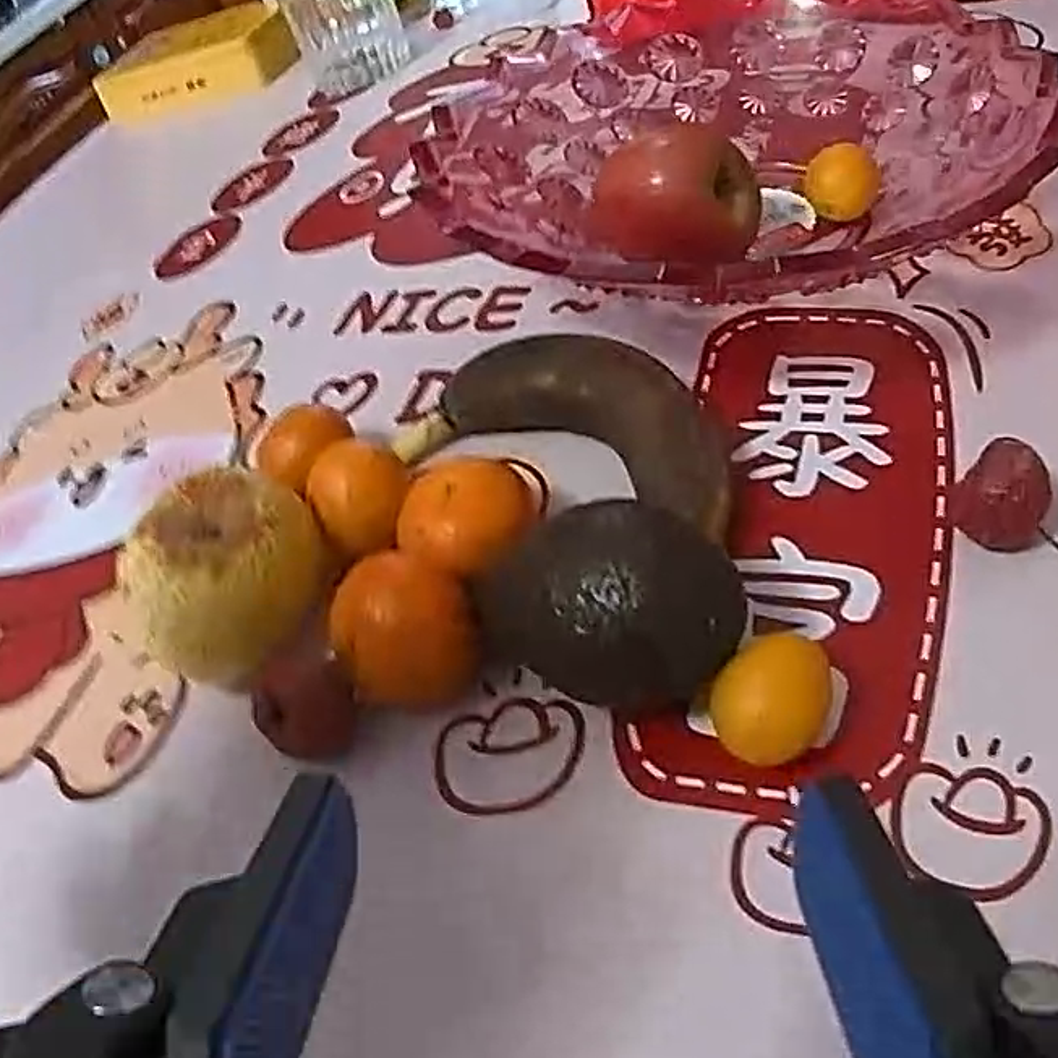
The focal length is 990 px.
In the robot's view, is the dark green avocado narrower than 3.8 cm?
(A) No
(B) Yes
A
If the robot picked up the red apple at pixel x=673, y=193, which way would it have to carry it in the image to reach the dark green avocado, down or up?
(A) down
(B) up
A
